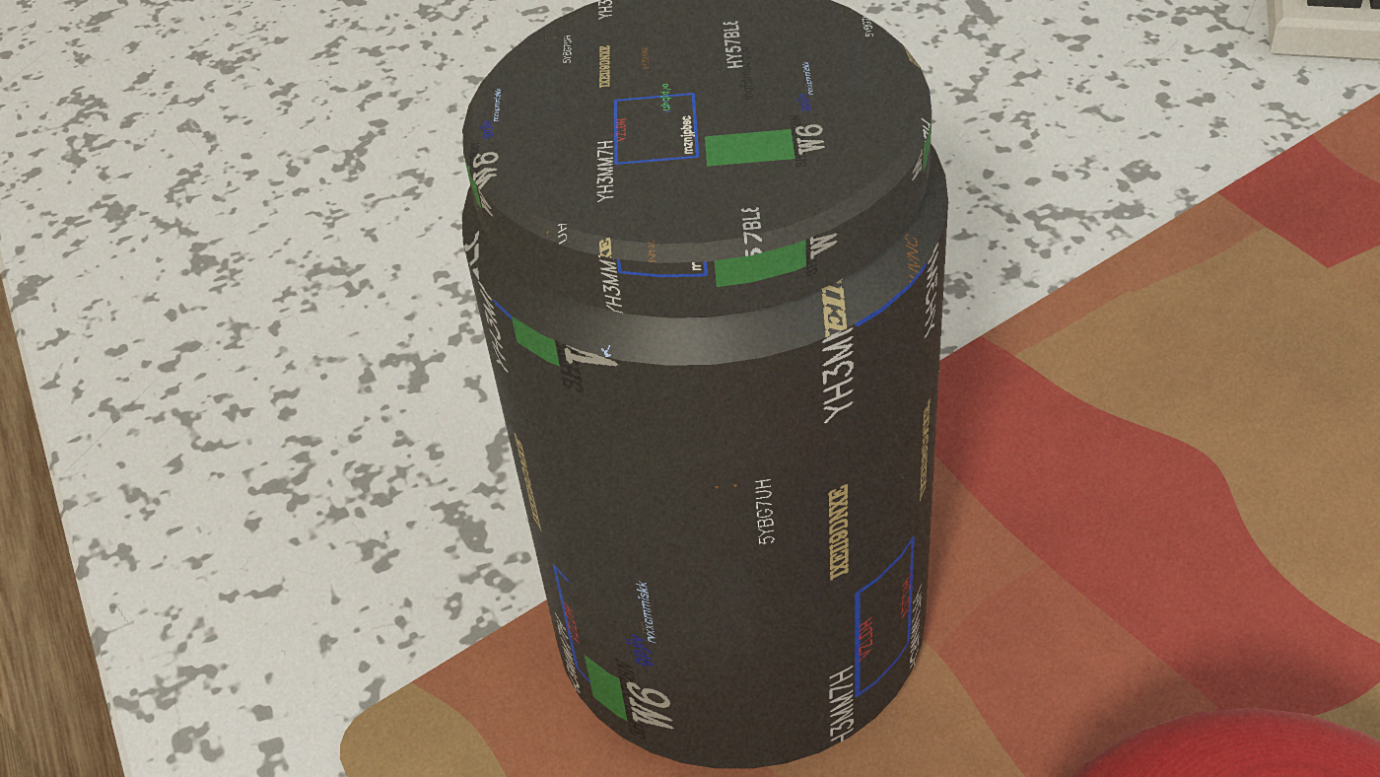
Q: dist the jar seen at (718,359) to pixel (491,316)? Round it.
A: A straight line from the jar seen at (718,359) to pixel (491,316) would be 4cm long.
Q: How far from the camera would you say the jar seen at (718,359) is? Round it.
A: Along the camera's viewing axis, the jar seen at (718,359) is 24cm out.
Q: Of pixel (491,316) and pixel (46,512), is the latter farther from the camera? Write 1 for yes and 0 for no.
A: 1
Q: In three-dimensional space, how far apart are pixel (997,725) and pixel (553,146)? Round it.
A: Pixel (997,725) and pixel (553,146) are 17cm apart.
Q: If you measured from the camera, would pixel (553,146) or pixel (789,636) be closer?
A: Of pixel (553,146) and pixel (789,636), the camera is closer to pixel (553,146).
